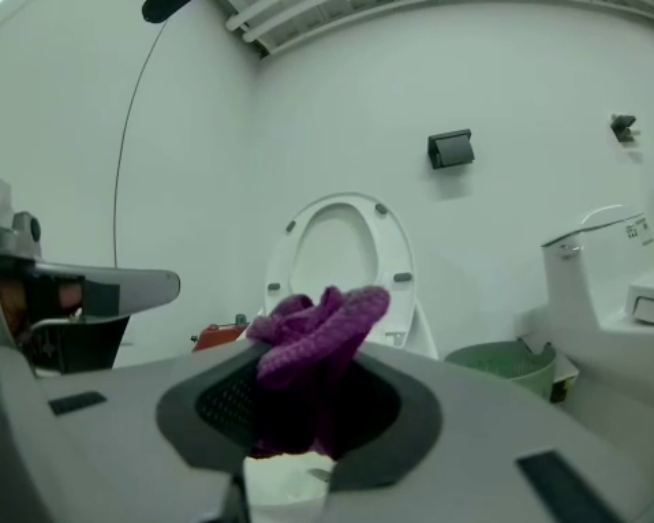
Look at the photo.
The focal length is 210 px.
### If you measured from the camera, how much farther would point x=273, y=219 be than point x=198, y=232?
about 199 millimeters

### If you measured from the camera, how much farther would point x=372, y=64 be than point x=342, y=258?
about 381 millimeters

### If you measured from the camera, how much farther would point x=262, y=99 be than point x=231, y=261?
about 184 millimeters

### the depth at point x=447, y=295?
about 726 millimeters

